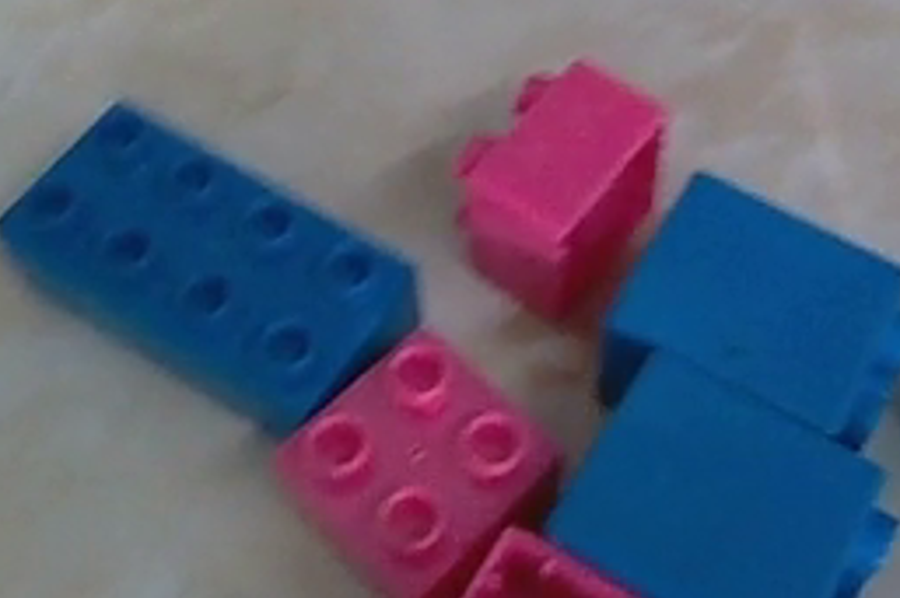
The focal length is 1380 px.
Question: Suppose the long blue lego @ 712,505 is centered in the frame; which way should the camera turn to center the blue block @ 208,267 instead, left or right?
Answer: left

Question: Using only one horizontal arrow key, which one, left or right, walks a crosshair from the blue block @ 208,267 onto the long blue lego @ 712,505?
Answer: right

